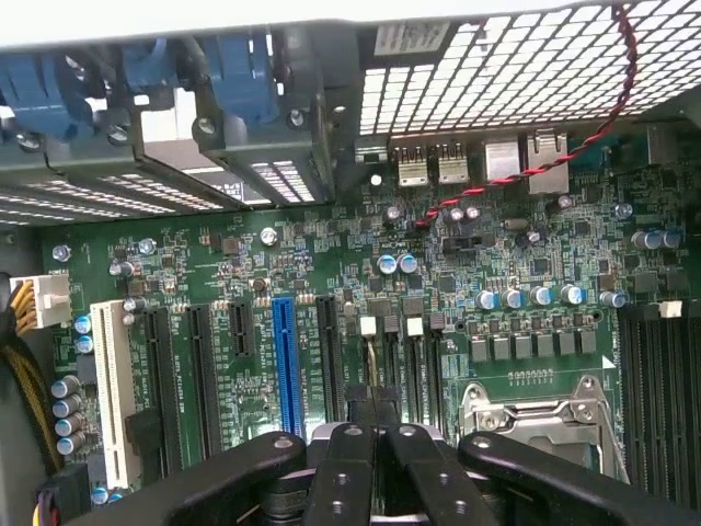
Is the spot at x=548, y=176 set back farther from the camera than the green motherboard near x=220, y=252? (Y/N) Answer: N
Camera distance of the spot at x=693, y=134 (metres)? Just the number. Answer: 0.203
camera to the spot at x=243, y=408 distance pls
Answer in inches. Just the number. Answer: 8.2
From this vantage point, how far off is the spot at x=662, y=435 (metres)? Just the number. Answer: 0.206
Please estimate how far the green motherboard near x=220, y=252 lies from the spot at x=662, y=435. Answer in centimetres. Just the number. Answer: 23.0
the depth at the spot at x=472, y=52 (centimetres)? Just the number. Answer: 10.2
